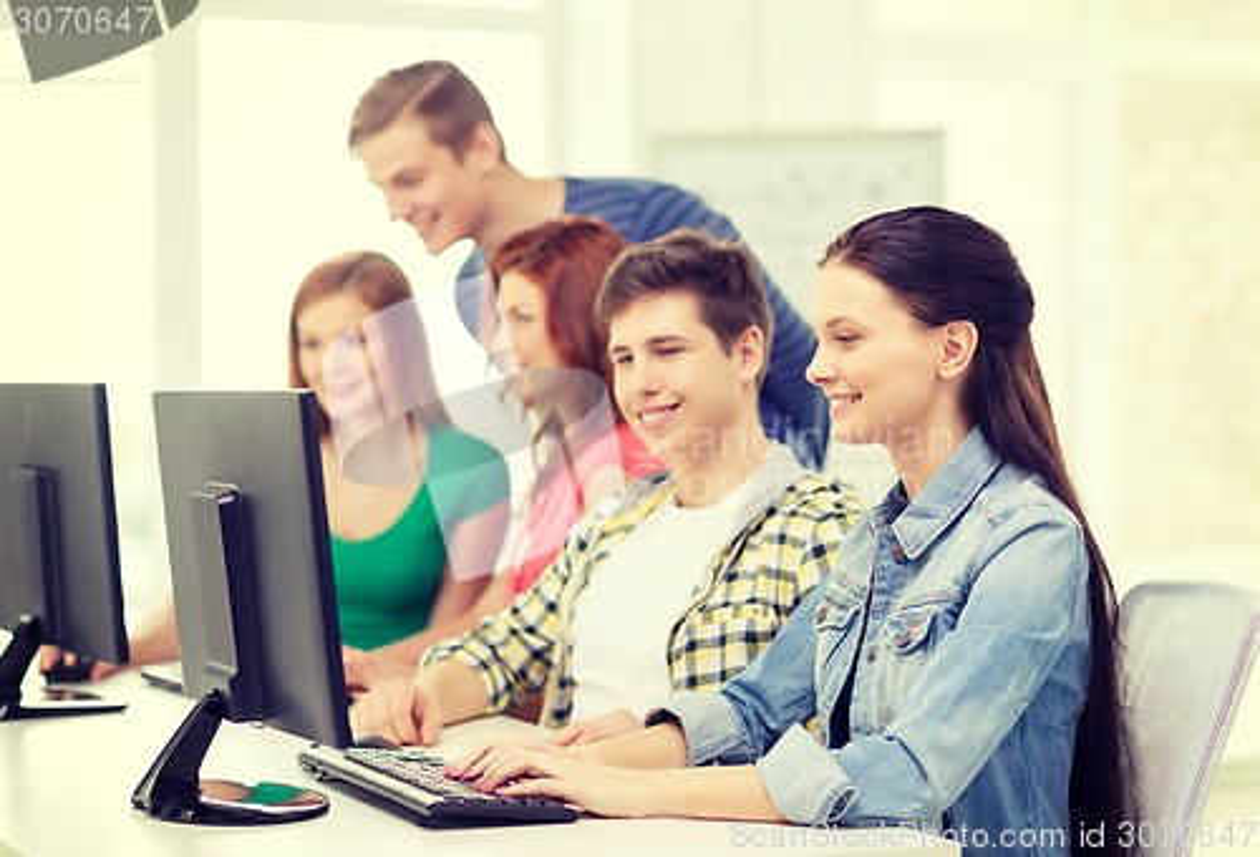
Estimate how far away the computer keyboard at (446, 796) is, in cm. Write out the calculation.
Edge pixels: (297, 758), (579, 815)
Physical size ≈ 30.3 cm
Size in the image = √((579 − 297)² + (815 − 758)²) = 288 px
Focal length ≈ 1930 px
Depth = focal length × physical size / size in the image = 1930 × 30.3 / 288 = 203.1 cm
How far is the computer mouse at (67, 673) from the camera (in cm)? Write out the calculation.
Edge pixels: (42, 673), (91, 672)
Physical size ≈ 8.1 cm
Size in the image = √((91 − 42)² + (673 − 672)²) = 49 px
Depth = focal length × physical size / size in the image = 1930 × 8.1 / 49 = 319.0 cm
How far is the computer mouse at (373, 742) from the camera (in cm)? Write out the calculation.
Edge pixels: (353, 743), (399, 744)
Physical size ≈ 5.9 cm
Size in the image = √((399 − 353)² + (744 − 743)²) = 46 px
Depth = focal length × physical size / size in the image = 1930 × 5.9 / 46 = 247.5 cm
